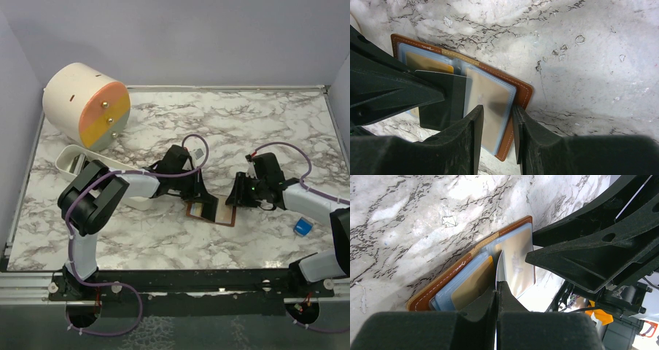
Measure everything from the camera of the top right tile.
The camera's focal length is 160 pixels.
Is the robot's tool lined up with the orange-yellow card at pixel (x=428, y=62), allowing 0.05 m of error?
no
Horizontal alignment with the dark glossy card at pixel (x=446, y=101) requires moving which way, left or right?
Left.
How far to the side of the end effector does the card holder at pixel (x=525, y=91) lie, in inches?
1.0 in to the right, approximately.
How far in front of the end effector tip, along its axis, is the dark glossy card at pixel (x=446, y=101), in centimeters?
Roughly 1.7 cm.
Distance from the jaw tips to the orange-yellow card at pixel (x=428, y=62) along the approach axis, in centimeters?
4.2 cm along the approach axis.
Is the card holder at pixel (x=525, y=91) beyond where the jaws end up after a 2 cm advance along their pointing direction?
no
